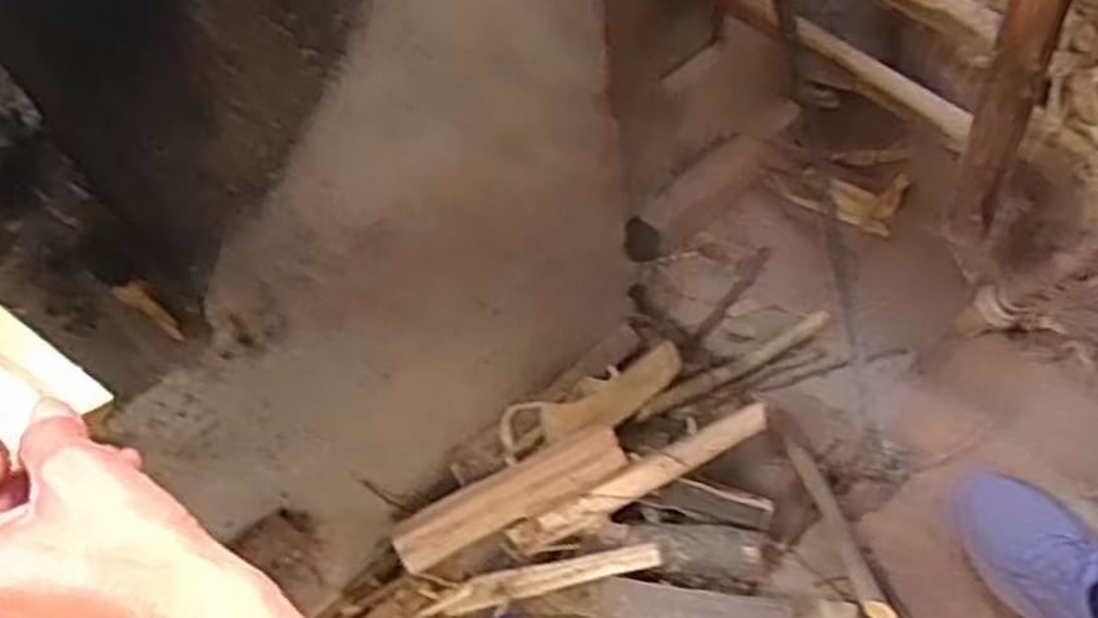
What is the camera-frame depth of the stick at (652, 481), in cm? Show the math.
Edges: (512, 552), (767, 407)
Actual size across the line of sight ~ 24.8 cm
Size in the image = sqrt((767 - 512)**2 + (552 - 407)**2) = 293 px
Focal length ~ 920 px
Distance from the camera = focal length * actual size / size in the image = 920 * 24.8 / 293 = 77.9 cm
